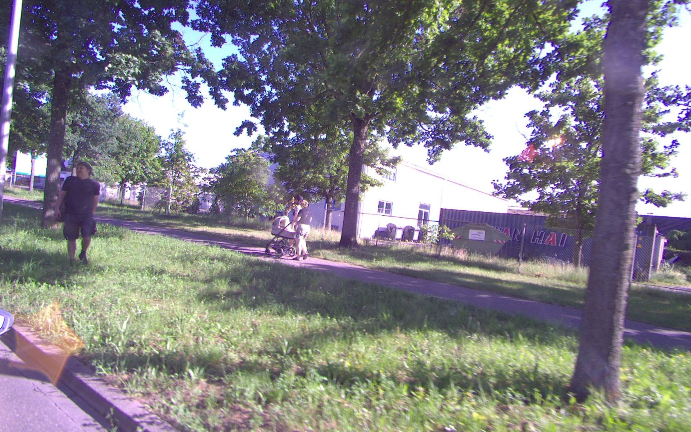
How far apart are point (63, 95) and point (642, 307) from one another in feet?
50.3

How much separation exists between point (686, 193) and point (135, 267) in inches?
680

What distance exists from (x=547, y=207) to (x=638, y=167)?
1168 centimetres

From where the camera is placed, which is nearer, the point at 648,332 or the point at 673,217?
the point at 648,332

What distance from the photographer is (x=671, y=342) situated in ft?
18.1

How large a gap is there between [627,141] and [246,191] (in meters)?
23.2

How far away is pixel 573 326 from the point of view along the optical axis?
5.36 meters

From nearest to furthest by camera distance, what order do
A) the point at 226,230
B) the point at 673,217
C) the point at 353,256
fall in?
the point at 353,256 → the point at 226,230 → the point at 673,217

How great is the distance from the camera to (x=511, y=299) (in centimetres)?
765

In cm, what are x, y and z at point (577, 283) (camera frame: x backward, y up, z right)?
(-1209, -188, 783)

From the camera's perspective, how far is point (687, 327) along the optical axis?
6.66 metres

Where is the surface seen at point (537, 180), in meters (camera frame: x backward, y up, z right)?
(-14.33, 1.77, 7.67)

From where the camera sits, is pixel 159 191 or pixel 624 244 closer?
pixel 624 244

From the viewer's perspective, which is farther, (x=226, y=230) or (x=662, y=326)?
(x=226, y=230)

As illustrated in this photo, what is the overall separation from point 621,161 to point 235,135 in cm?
1410

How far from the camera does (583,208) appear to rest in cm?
1369

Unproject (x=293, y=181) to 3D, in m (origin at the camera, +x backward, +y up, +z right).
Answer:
(-20.10, 2.38, -3.02)

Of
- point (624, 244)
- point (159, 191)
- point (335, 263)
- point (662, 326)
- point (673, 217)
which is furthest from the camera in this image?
point (673, 217)

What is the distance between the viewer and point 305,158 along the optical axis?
15537mm

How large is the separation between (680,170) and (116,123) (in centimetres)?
3278

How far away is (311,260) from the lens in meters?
10.1

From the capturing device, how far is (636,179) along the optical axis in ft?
9.58

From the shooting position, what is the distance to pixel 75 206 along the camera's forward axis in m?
6.03
